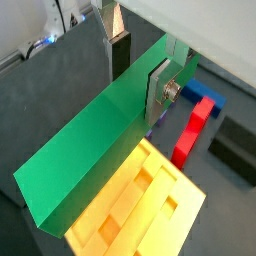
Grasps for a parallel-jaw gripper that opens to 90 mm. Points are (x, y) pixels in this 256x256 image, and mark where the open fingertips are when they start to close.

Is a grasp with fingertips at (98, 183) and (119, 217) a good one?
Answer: No

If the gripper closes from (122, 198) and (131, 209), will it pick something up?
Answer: No

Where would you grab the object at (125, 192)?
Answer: [[117, 192], [137, 216]]

